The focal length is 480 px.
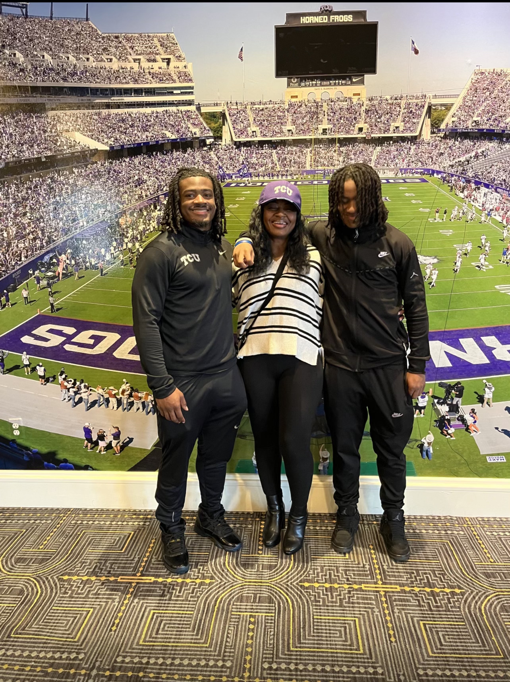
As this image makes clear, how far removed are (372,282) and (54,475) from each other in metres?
2.00

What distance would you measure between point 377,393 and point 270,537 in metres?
0.88

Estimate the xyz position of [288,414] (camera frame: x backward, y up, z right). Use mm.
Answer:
(-1993, -303, 138)

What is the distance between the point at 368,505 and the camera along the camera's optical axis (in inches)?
99.6

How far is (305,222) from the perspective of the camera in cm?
219

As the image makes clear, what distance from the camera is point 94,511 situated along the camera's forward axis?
8.63 ft

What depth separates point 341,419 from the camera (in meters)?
2.10

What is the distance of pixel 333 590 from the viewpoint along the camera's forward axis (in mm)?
2064

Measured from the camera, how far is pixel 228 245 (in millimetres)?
2029

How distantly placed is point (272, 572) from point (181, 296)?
50.9 inches

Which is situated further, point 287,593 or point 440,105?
point 440,105

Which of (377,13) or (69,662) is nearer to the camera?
(69,662)

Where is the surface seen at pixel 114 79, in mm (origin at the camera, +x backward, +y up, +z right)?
(-2488, 1346, -723)

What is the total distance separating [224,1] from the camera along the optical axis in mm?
2301

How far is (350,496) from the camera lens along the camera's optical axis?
226 cm

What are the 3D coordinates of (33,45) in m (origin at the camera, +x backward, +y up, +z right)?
(-2.42, 1.47, -1.10)

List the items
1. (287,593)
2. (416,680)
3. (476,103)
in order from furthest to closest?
(476,103)
(287,593)
(416,680)

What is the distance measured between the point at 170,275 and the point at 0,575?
1.62m

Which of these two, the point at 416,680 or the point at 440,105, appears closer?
the point at 416,680

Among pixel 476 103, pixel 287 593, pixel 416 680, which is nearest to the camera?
pixel 416 680

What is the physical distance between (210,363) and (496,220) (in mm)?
1693

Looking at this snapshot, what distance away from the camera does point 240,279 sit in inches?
78.0

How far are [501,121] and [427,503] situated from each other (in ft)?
6.49
